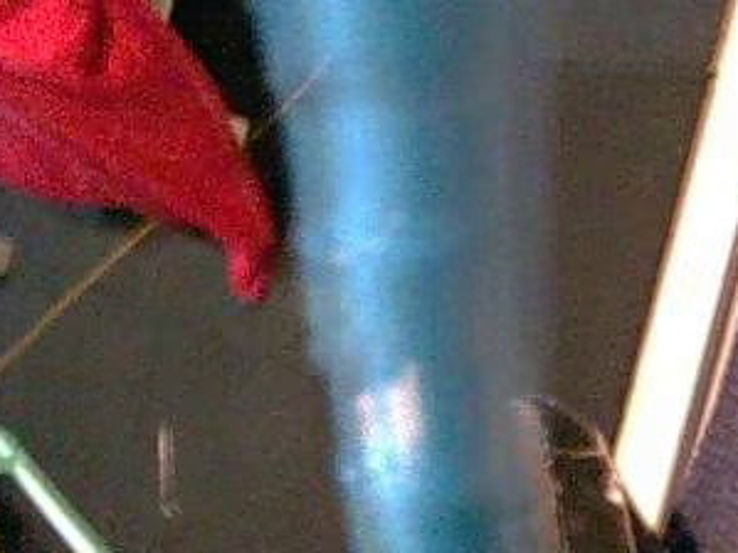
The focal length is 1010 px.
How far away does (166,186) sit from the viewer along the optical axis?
4.118 feet

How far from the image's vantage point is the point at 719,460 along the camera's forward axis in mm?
80

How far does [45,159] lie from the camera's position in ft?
4.495

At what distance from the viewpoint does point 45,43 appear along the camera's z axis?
3.690 feet

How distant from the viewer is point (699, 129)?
0.956 meters

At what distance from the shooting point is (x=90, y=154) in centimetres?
124.3

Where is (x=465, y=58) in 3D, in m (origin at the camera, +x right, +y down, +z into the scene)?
(0.005, -0.011, 0.050)

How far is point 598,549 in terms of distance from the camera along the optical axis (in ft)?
0.239

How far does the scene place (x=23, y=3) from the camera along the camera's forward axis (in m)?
1.131

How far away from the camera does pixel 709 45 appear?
3.155 feet

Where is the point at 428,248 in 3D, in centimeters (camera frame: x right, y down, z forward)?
(0.3, -0.1, 5.0)
